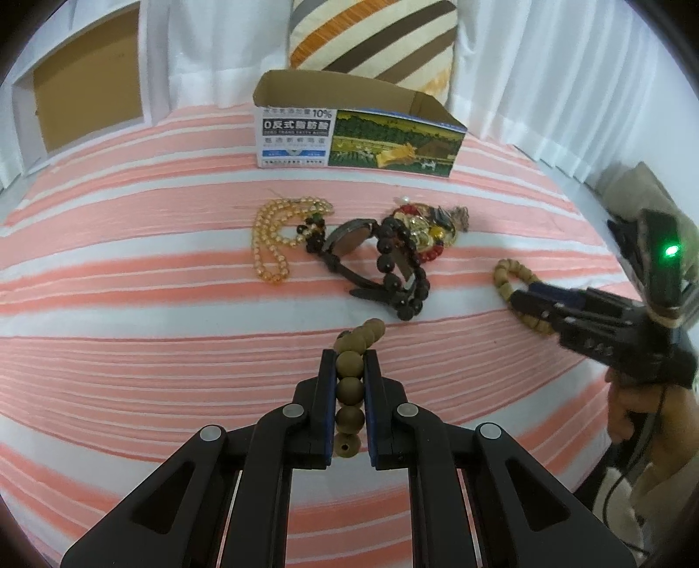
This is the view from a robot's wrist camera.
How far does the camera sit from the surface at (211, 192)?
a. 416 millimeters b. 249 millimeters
b
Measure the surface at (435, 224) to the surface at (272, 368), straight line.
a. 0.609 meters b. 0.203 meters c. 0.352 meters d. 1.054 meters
b
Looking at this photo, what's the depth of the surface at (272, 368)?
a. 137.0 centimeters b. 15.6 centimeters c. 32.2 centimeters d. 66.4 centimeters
b
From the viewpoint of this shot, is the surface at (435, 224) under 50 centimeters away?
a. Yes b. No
a
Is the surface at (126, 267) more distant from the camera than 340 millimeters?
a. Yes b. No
b
